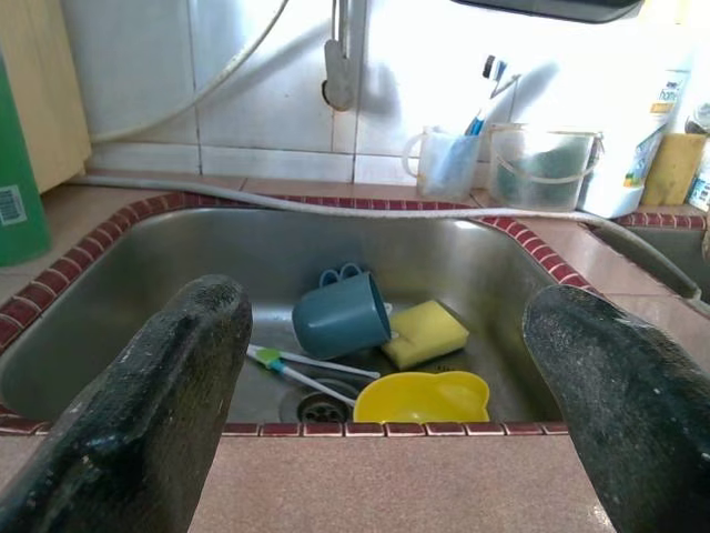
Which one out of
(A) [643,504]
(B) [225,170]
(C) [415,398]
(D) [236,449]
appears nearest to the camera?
(A) [643,504]

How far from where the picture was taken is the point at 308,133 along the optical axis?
54.8 centimetres

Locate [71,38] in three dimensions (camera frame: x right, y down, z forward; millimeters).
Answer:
(-308, -244, 479)

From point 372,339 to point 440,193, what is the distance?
19.5 cm

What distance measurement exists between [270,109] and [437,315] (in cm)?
31.6

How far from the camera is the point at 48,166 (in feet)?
1.328

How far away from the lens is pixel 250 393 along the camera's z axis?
452 mm

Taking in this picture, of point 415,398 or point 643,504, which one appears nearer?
point 643,504

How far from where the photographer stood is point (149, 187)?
490 mm

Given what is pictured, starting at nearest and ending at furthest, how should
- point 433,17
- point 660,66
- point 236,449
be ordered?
1. point 236,449
2. point 660,66
3. point 433,17

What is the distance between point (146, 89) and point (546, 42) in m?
0.468

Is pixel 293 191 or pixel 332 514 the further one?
pixel 293 191

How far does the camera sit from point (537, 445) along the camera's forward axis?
0.693 ft

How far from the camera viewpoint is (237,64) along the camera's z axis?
0.481m

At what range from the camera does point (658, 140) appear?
0.504 meters

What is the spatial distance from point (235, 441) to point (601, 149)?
19.55 inches

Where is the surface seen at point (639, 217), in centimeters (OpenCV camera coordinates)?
(35.1, -6.0, 55.4)

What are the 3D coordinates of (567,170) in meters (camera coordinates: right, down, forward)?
(0.224, -0.101, 0.476)

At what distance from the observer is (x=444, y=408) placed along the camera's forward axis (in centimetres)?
38.5

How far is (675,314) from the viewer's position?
1.105 ft

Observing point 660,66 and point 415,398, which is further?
point 660,66

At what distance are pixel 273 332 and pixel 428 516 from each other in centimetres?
37.8

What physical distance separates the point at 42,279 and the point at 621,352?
36.0 centimetres
